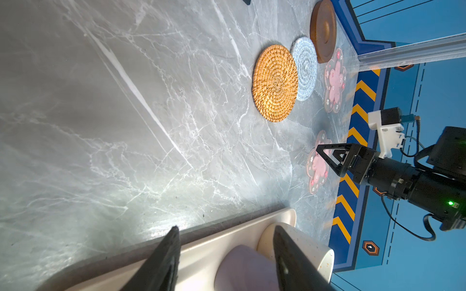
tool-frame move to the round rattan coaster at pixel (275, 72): right by 77mm, up by 66mm, forward by 204mm
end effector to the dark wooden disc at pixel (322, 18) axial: 331mm
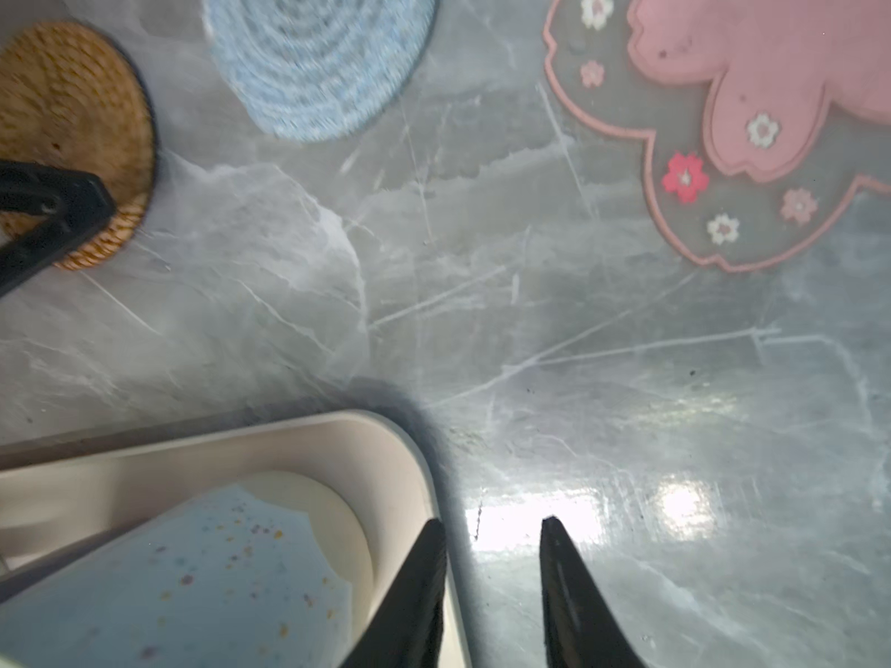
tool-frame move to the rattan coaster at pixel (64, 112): left by 200mm, up by 91mm, forward by 142mm
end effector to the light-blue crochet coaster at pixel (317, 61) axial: 121mm
